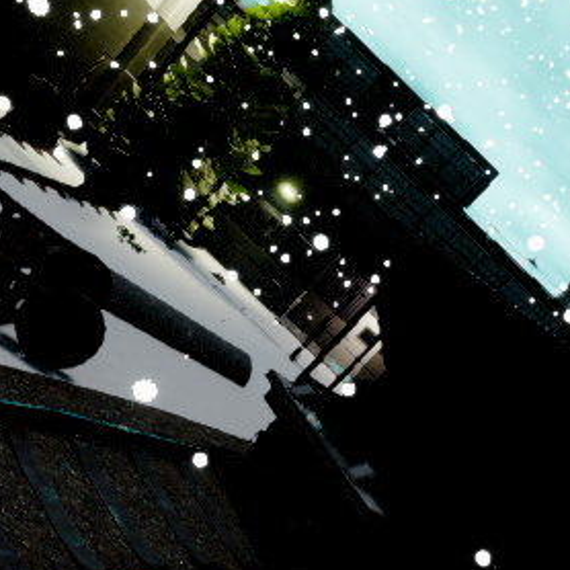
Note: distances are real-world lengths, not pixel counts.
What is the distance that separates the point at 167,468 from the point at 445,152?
2293cm

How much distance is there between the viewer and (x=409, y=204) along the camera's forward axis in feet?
82.6

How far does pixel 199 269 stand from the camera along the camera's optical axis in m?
21.8

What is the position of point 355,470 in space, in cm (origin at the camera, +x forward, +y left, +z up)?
(776, -88, -229)

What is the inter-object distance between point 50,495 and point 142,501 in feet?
4.27

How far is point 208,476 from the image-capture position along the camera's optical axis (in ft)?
28.4

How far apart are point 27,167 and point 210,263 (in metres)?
9.61

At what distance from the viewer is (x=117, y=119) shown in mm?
21144

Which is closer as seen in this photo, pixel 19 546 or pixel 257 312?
pixel 19 546

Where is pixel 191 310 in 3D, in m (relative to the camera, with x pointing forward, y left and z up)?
(16.31, 2.24, -0.72)

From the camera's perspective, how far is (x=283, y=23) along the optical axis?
69.8 ft

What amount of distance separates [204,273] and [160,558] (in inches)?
622

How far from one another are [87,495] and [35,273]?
366cm

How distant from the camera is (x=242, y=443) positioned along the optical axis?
36.0 ft

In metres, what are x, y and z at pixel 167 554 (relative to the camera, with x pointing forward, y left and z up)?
(6.44, 1.18, -2.74)

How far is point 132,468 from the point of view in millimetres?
7400

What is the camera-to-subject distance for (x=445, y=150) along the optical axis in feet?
91.7

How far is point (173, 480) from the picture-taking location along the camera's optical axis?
25.8 ft

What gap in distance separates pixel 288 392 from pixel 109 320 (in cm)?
393
